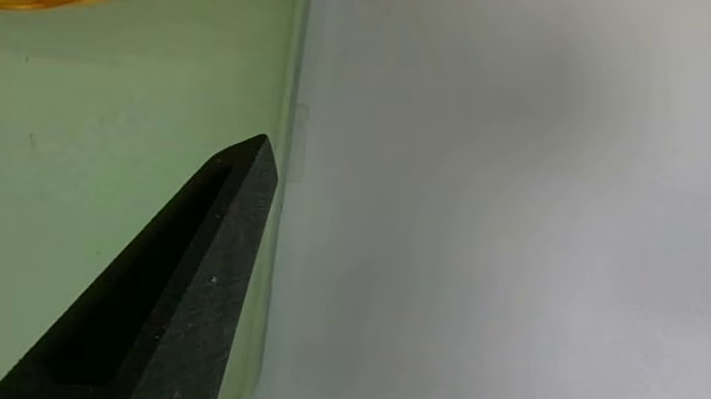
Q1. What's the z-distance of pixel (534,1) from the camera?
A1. around 284 mm

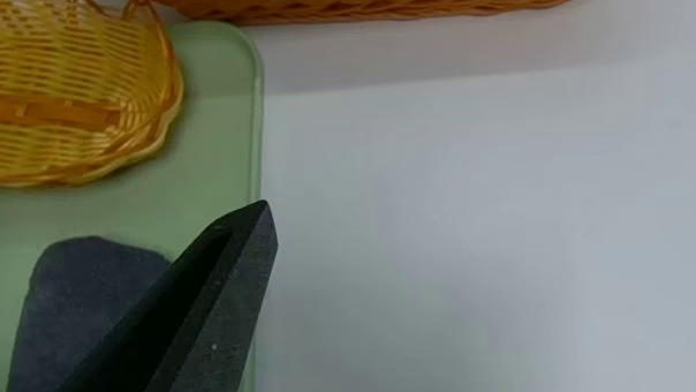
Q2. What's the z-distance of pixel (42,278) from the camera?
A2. around 359 mm

